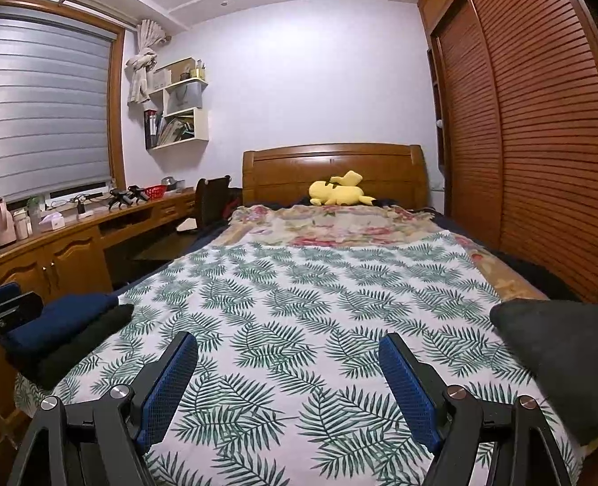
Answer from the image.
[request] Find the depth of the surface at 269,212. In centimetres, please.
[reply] 182.9 centimetres
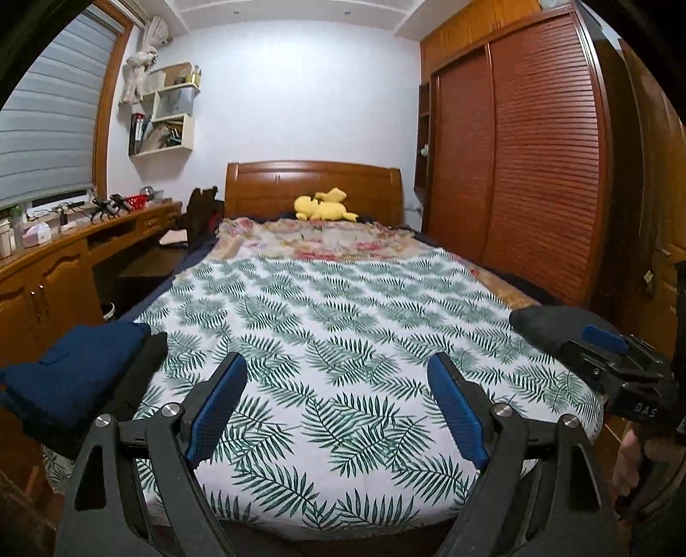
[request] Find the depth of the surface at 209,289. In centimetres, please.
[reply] 81.4 centimetres
